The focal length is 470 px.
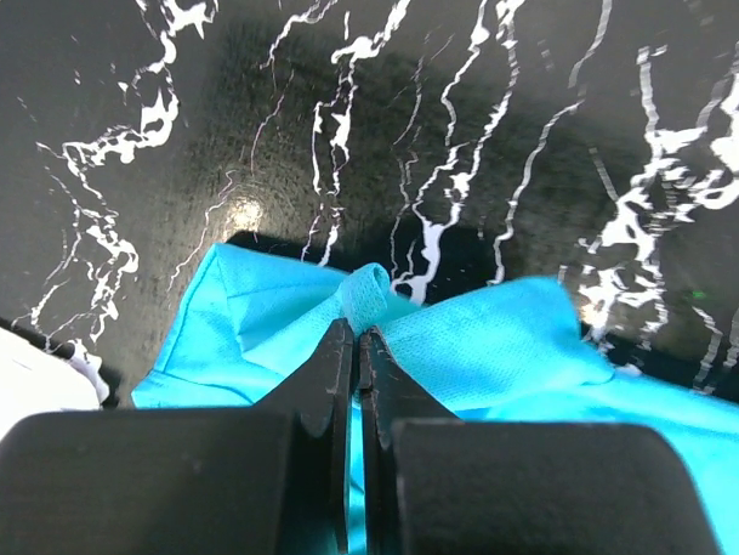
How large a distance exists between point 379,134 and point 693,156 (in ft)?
0.525

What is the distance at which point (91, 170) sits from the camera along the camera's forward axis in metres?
0.237

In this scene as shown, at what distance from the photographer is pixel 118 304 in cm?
25.3

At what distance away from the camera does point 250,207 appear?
24.2 centimetres

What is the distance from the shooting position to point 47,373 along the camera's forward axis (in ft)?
0.829

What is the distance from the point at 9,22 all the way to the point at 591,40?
0.912ft

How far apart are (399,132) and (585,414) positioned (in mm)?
174

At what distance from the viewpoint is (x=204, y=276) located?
0.238 metres

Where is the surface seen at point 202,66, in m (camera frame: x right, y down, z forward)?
(-0.081, -0.102, 0.226)

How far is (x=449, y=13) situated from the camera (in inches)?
8.76

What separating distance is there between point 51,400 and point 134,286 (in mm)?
79

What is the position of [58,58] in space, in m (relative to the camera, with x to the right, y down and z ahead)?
(-0.150, -0.106, 0.224)

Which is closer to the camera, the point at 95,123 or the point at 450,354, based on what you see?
the point at 450,354

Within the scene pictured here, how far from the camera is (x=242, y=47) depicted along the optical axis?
22.5 cm

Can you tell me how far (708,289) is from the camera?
255 mm

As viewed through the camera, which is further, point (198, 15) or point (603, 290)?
point (603, 290)

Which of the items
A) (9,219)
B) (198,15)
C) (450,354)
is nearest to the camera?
(450,354)

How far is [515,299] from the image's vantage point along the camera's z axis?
0.170 meters

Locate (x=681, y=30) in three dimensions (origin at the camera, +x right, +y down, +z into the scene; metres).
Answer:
(0.150, -0.118, 0.226)

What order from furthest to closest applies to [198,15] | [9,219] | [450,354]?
[9,219] > [198,15] > [450,354]

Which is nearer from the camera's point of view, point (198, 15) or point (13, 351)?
point (198, 15)

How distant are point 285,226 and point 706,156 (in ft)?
0.714

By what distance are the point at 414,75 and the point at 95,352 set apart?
225 mm
